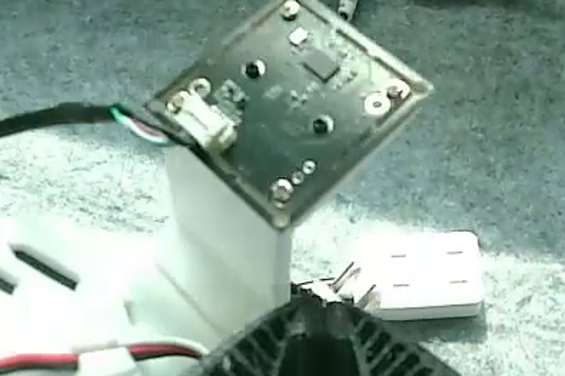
- est. length of the socket: 2 in
- the prongs depth from viewpoint: 10 in
